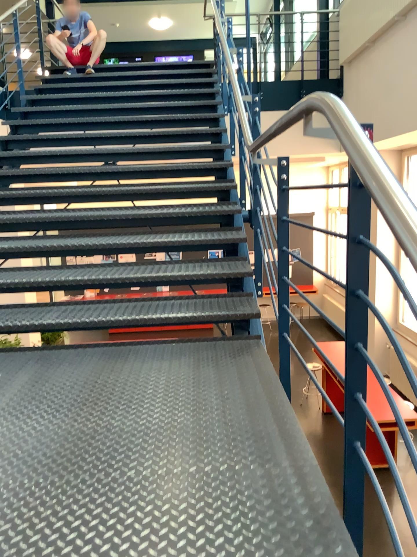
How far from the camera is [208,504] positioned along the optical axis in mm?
1187

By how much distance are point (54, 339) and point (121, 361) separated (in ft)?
1.52

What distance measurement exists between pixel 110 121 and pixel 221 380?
3459 millimetres

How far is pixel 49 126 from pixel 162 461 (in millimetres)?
3991

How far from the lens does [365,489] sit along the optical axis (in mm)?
1169

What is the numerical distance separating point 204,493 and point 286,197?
50.0 inches

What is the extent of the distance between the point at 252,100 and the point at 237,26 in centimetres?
57

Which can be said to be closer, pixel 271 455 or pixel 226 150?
pixel 271 455

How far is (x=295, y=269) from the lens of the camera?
2041mm

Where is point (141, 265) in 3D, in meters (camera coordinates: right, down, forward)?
(-0.42, -0.04, 2.91)

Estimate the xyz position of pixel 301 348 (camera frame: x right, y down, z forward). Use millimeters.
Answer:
(360, 289, 1769)

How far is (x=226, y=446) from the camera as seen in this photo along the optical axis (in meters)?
1.46

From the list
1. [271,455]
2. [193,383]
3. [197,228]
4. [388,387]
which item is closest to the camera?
[388,387]

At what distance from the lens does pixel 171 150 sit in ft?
13.6

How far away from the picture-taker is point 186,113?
4.60 meters

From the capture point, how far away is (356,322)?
1.16 metres

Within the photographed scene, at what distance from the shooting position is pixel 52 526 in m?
1.14

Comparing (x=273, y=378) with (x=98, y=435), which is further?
(x=273, y=378)

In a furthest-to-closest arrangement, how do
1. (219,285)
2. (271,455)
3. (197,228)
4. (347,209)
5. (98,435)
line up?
(197,228) > (219,285) > (98,435) > (271,455) > (347,209)

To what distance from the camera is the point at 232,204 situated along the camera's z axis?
3.48m

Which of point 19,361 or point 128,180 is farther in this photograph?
point 128,180

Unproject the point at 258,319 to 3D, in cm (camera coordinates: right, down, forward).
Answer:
(27, 25, 247)

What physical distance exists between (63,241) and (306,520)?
2.42 meters
